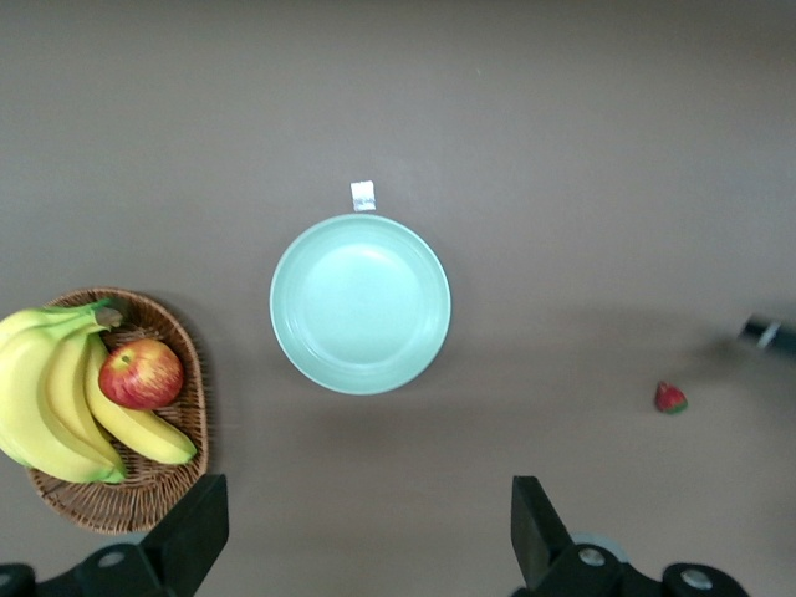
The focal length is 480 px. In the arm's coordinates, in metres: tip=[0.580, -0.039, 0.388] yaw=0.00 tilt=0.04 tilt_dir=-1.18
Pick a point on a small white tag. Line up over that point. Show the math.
Small white tag: at (365, 194)
Going straight down, the gripper lands at: (388, 317)
Error right in the picture ≈ -0.023 m
Error up in the picture ≈ 0.137 m
Picture right, in the arm's axes = (cos(yaw), sin(yaw)) = (cos(0.00), sin(0.00)) = (1.000, 0.000)
Picture up, in the arm's axes = (-sin(yaw), cos(yaw)) = (0.000, 1.000)
Move = error right · picture right + error up · picture up = -0.023 · (1.000, 0.000) + 0.137 · (0.000, 1.000) = (-0.023, 0.137) m
Goal = tip + move = (0.580, -0.039) + (-0.023, 0.137) = (0.557, 0.098) m
Distance to move = √((-0.023)² + 0.137²) = 0.139 m
Lined up already (within 0.02 m)? 0.139 ≥ 0.02, so no
